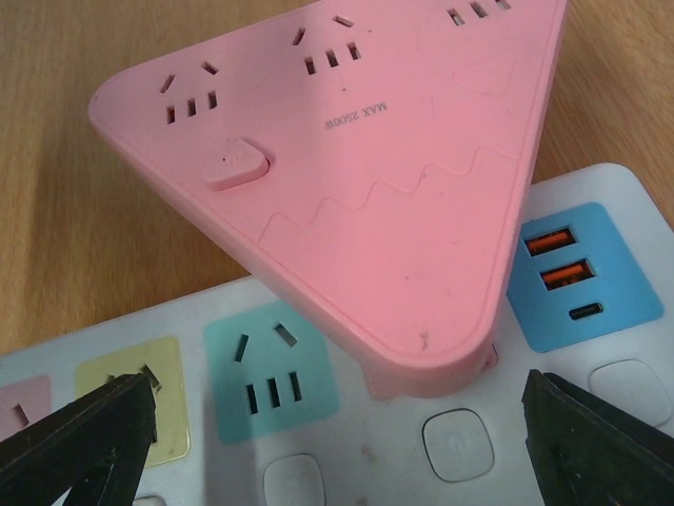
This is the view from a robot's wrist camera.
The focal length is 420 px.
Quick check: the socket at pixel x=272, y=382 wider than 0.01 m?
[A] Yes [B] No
[A] Yes
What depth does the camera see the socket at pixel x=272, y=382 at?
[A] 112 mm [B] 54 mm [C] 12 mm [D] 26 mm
[A] 112 mm
